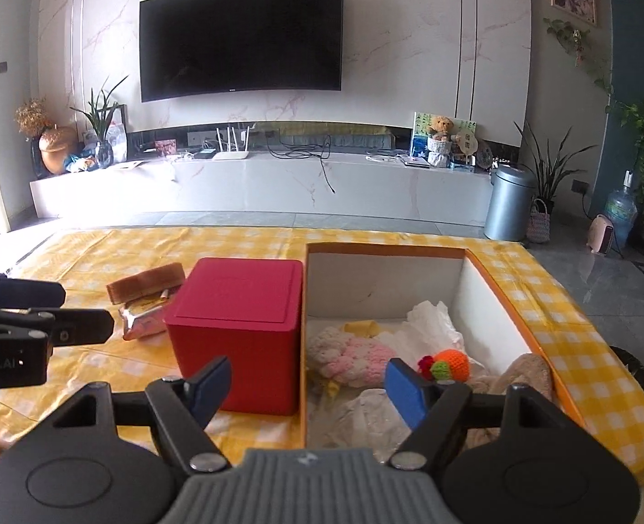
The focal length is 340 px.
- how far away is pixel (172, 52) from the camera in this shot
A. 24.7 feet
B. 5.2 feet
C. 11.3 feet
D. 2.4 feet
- B
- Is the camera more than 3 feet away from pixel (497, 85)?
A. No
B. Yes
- B
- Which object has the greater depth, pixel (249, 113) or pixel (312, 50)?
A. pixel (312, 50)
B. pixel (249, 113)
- B
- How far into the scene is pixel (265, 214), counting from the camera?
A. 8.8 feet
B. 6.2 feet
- B
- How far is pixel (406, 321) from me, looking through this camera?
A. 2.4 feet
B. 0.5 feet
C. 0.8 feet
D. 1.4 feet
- D
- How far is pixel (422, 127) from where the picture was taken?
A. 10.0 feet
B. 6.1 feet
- B
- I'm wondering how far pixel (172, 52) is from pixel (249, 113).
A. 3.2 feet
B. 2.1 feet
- B
